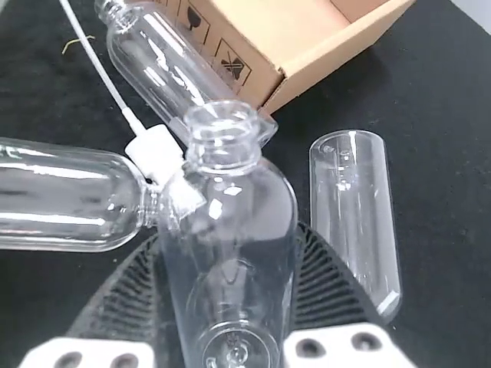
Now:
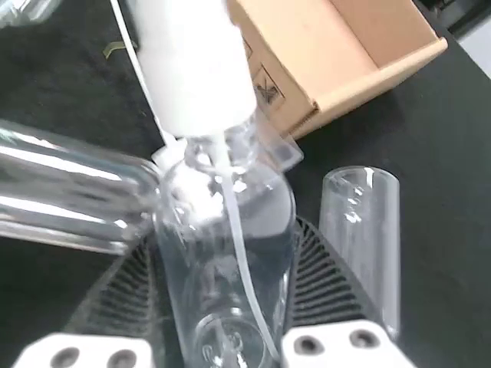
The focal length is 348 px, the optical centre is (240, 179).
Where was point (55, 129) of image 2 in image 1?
[21, 135]
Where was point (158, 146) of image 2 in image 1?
[130, 139]
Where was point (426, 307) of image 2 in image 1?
[430, 263]
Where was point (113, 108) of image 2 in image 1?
[78, 105]
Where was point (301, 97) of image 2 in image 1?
[266, 65]
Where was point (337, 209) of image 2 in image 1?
[325, 179]
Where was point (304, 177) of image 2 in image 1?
[288, 149]
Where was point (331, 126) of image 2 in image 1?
[311, 93]
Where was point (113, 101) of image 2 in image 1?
[77, 98]
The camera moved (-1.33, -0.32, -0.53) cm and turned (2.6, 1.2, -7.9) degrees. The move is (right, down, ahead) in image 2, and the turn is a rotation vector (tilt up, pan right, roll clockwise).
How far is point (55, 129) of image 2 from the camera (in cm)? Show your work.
Match in image 1: (21, 135)
Lens distortion: small
Corrected for the turn = (21, 135) rotated by (-2.6, -1.2, 7.9) degrees = (19, 120)
Shift in x = 19 − 55 = -36 px
Pixels from centre = 19 − 240 = -221 px
Depth = (focal length × move right − pixels from centre × move ahead) / shift = (348 × (-1.33) − (-221) × (-0.53)) / (-36) = (-462.84 − 117.13) / (-36) = -579.97 / (-36) = 16.1 cm
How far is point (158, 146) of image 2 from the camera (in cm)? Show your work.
Match in image 1: (130, 139)
Lens distortion: small
Corrected for the turn = (130, 139) rotated by (-2.6, -1.2, 7.9) degrees = (128, 139)
Shift in x = 128 − 158 = -30 px
Pixels from centre = 128 − 240 = -112 px
Depth = (focal length × move right − pixels from centre × move ahead) / shift = (348 × (-1.33) − (-112) × (-0.53)) / (-30) = (-462.84 − 59.36) / (-30) = -522.2 / (-30) = 17.4 cm
